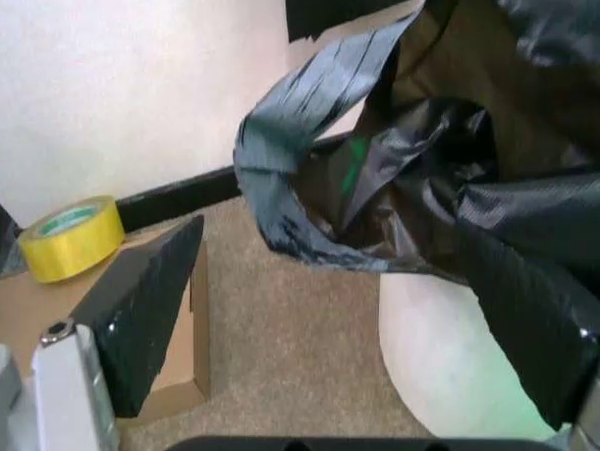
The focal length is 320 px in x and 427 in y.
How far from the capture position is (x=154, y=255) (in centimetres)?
9.4

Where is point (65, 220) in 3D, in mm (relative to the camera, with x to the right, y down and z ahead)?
(-351, -5, 471)

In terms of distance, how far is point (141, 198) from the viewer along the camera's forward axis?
52.3 cm

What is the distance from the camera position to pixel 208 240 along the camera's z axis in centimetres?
52.6

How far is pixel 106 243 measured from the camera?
440mm

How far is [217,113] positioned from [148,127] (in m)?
0.10

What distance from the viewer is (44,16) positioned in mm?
365

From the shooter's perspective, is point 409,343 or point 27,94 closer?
point 409,343

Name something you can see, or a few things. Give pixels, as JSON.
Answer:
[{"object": "bag", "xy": [382, 187]}]

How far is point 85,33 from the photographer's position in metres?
0.38

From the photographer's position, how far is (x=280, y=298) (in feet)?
1.51

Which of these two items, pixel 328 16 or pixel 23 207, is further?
pixel 23 207

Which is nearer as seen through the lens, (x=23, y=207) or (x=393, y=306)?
(x=393, y=306)

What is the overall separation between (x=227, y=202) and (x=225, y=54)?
19.7 centimetres

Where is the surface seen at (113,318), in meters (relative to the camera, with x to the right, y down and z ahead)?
(-0.044, 0.017, 0.075)

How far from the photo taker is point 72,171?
0.47 m

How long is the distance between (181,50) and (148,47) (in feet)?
0.13

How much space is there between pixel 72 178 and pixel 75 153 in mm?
36
